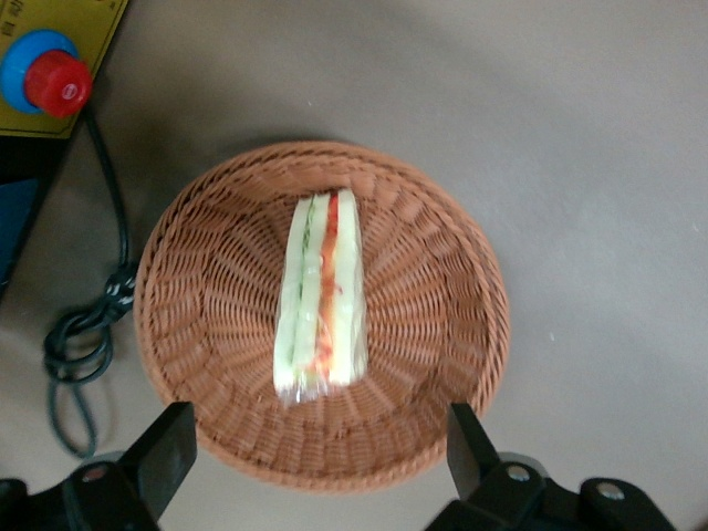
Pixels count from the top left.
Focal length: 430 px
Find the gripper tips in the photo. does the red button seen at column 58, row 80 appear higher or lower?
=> higher
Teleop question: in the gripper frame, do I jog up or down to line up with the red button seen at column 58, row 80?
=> up
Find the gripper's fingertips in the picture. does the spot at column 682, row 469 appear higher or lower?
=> lower
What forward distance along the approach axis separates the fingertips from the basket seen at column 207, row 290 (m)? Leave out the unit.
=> 0.214
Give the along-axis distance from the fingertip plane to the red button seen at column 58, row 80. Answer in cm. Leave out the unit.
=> 13.7
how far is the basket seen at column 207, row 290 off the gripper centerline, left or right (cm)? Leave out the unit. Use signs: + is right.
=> -11.7
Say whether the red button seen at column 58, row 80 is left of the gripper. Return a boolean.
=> true
